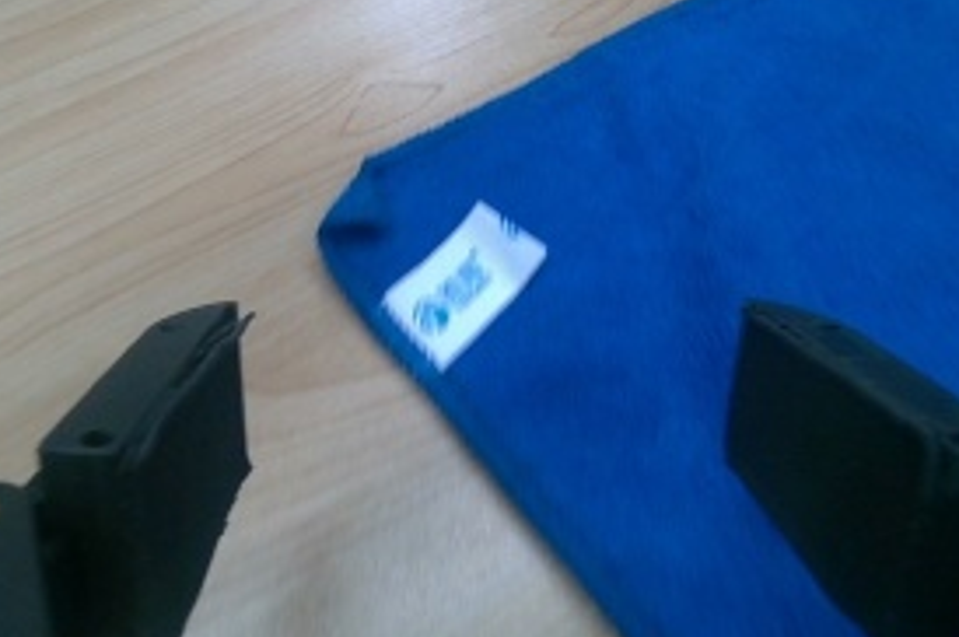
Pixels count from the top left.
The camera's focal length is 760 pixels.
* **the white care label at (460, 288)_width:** 0.021 m
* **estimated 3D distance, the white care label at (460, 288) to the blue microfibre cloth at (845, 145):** 0.107 m
